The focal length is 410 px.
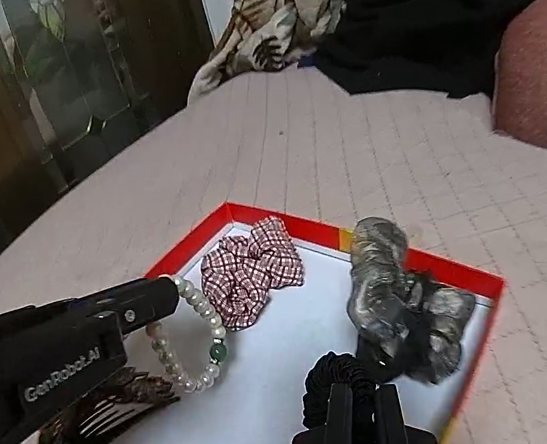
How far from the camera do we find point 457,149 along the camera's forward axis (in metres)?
0.448

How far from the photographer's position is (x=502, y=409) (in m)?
0.199

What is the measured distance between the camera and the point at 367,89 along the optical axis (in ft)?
1.920

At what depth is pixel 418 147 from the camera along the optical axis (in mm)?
460

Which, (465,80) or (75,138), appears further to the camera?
(75,138)

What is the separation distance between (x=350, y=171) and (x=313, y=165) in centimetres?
4.9

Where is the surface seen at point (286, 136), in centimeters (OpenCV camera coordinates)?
(1.5, -11.6, 54.8)

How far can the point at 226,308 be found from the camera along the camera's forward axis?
292 mm

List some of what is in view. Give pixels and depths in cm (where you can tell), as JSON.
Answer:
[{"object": "red checked scrunchie", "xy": [249, 279], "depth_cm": 30.0}, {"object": "black coiled hair tie", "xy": [334, 373]}, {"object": "pearl bracelet", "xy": [193, 343]}, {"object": "red-rimmed white tray", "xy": [487, 289], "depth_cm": 25.0}, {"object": "grey-black scrunchie", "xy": [403, 310], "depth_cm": 21.0}, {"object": "brown comb clip", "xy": [110, 409], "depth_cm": 22.0}]

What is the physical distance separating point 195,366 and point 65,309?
0.121m

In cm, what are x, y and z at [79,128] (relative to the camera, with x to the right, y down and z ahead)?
(-50.7, -25.4, 95.9)

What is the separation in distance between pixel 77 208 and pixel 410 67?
1.798 feet

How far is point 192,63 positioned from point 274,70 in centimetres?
47.9

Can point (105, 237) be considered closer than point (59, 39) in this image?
Yes

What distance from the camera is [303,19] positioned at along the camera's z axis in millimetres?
695

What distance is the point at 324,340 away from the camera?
27.0 centimetres

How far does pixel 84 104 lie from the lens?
953mm

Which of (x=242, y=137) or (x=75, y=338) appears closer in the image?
(x=75, y=338)
